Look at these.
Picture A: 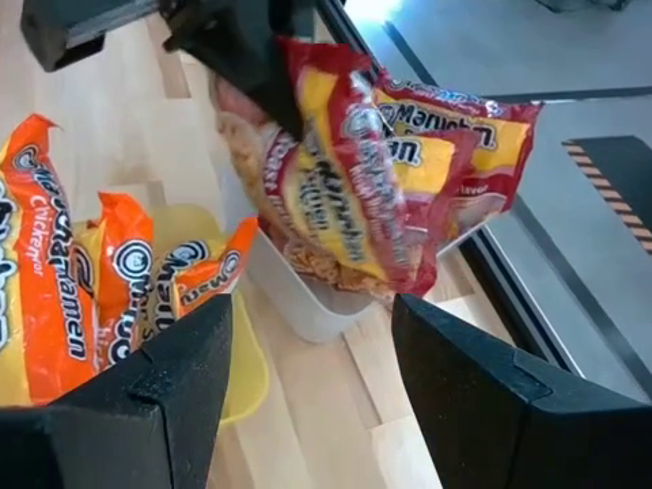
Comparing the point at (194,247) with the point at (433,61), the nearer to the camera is the point at (194,247).
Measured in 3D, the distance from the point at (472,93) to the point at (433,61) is 26 centimetres.
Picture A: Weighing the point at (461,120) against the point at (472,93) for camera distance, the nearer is the point at (461,120).
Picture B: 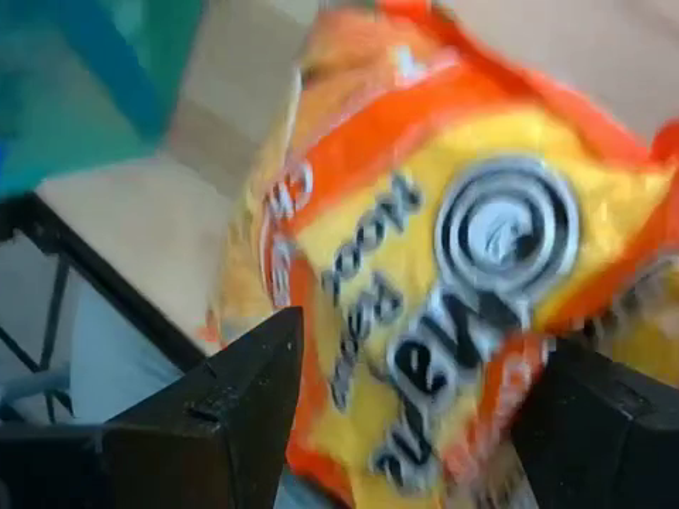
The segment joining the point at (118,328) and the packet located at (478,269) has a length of 22 centimetres.
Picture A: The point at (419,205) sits 26 centimetres from the camera.
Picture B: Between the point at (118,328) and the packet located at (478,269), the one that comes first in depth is the packet located at (478,269).
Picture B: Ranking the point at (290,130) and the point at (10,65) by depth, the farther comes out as the point at (10,65).
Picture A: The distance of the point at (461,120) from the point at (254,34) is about 16 centimetres.
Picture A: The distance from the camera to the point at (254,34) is 19 centimetres.
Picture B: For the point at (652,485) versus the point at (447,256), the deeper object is the point at (447,256).
